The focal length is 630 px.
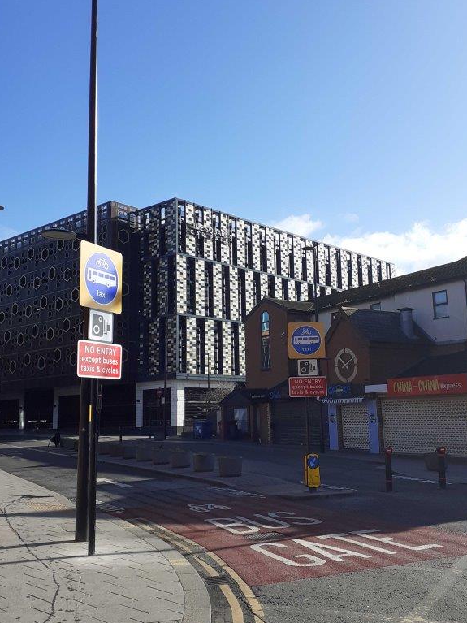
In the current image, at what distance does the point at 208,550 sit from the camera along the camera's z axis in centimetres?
1054

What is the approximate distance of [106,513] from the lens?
14.8 m

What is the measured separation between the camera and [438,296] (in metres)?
35.9

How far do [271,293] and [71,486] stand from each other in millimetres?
53661

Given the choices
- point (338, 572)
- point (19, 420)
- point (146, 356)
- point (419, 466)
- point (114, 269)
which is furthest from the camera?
point (19, 420)

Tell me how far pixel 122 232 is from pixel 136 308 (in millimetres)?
8173

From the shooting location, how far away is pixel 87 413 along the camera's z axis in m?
10.6

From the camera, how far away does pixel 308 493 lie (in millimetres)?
16947

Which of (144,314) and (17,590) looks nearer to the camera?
(17,590)

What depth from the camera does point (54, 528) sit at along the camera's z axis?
1229 centimetres

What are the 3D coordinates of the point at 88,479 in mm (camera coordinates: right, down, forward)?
(-2382, 2759, 10405)

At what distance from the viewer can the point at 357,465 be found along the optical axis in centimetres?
2678

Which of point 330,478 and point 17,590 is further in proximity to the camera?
point 330,478

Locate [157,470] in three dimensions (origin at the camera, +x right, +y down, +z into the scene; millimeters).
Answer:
(-2898, 6057, 24032)

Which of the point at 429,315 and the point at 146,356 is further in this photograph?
the point at 146,356

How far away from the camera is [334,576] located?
28.1ft

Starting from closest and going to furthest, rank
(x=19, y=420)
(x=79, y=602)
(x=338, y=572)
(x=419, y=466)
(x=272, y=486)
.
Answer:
(x=79, y=602) < (x=338, y=572) < (x=272, y=486) < (x=419, y=466) < (x=19, y=420)

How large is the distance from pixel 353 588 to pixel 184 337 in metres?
54.9

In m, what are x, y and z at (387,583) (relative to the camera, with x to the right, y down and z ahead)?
(2.01, 3.54, 8.12)

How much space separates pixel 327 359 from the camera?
124 feet

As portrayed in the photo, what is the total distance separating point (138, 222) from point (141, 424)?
21.3 m

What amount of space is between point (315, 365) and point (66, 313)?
53.3 meters

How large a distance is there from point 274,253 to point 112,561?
2588 inches
